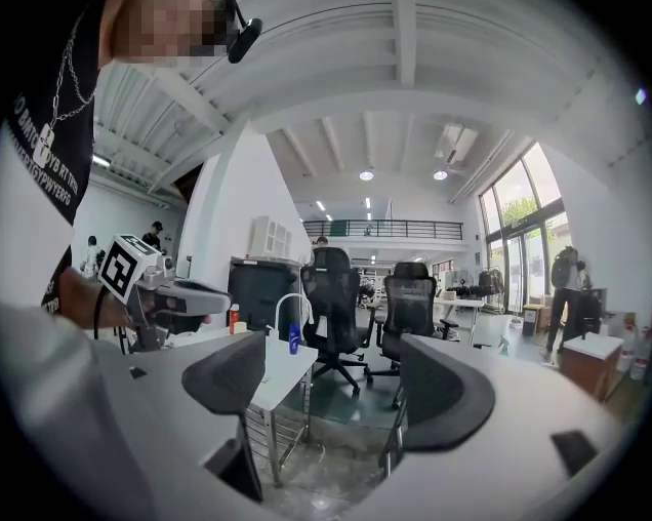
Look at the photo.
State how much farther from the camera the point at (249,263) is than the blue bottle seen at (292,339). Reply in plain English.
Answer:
Just about 0.37 m.
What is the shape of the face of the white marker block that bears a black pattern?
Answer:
The patterned face of the block is square.
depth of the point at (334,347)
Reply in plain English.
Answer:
Depth: 1.06 m.
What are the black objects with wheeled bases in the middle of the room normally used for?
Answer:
Sitting at a desk.
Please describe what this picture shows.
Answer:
The picture shows a wide-angle view of a bright, white-walled workspace with office chairs, a small white table, a person holding a device with a patterned marker block at the left, and other people in the background.
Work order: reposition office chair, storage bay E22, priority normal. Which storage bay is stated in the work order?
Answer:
The work order states storage bay E22.
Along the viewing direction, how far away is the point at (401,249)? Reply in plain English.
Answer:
The camera is 6.26 m from the point at (401,249).
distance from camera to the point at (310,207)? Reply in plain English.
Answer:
Estimated at 7.30 m.
